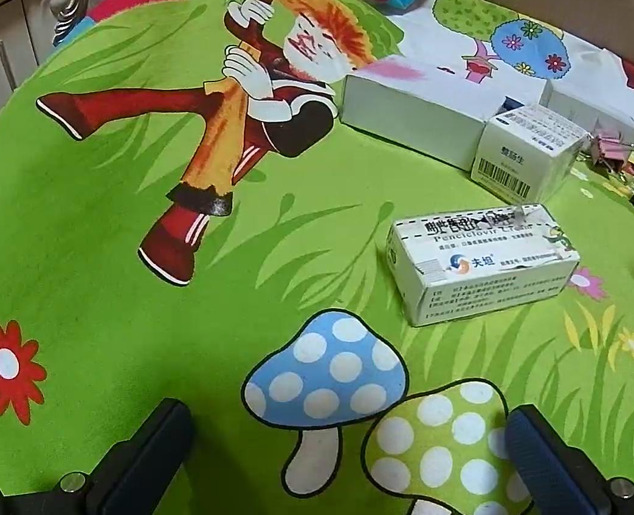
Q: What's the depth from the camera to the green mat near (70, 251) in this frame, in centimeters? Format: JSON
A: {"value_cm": 12.3}
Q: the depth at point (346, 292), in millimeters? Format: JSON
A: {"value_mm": 143}
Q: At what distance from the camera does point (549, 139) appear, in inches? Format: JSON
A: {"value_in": 6.2}
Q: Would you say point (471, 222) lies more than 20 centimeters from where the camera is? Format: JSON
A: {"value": false}
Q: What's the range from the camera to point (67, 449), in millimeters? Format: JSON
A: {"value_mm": 90}
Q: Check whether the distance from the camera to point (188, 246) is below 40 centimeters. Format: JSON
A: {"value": true}
